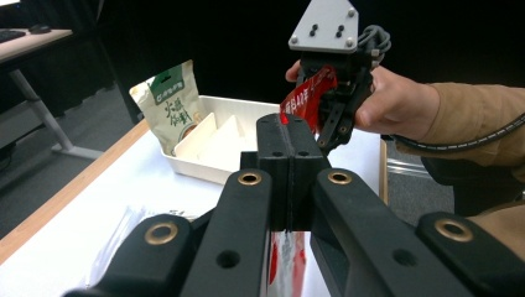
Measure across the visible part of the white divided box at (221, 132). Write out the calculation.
Real size ≈ 16.4 cm
Opposite edges: (193, 175), (243, 100)
Size in the image = sqrt((243 - 193)^2 + (175 - 100)^2) = 90 px
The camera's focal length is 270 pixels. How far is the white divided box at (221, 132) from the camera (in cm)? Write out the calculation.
Distance from the camera = focal length * real size / size in the image = 270 * 16.4 / 90 = 49.2 cm
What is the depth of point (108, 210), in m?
0.445
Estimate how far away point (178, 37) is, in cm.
117.1
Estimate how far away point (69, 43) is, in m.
1.172
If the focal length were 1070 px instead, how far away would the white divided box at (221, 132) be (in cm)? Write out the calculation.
Distance from the camera = focal length * real size / size in the image = 1070 * 16.4 / 90 = 195.0 cm
